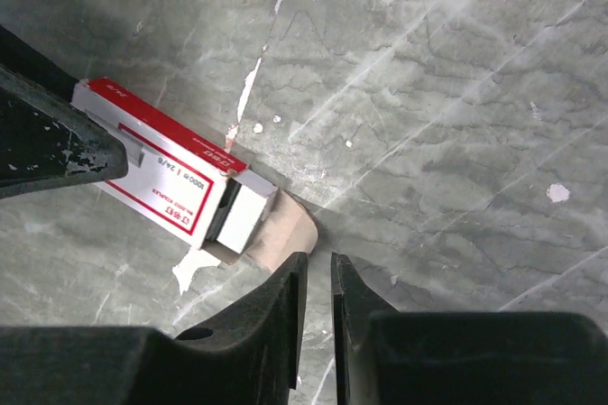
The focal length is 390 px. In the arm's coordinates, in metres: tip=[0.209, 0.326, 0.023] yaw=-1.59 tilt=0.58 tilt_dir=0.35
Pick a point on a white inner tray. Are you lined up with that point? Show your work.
White inner tray: at (245, 212)
Going straight down, the gripper lands at: (328, 247)
Offset right in the picture ≈ -0.031 m
Offset up in the picture ≈ 0.016 m
Picture right, in the arm's axes = (cos(yaw), sin(yaw)) = (cos(-1.59), sin(-1.59)) = (-0.019, -1.000)
Picture up, in the arm's axes = (-sin(yaw), cos(yaw)) = (1.000, -0.019)
Move = offset right × picture right + offset up × picture up = -0.031 × (-0.019, -1.000) + 0.016 × (1.000, -0.019) = (0.017, 0.031) m
Target = tip + move = (0.209, 0.326) + (0.017, 0.031) = (0.226, 0.357) m
Length of the move = √(0.017² + 0.031²) = 0.035 m
Lined up (within 0.02 m)? 0.035 ≥ 0.02, so no
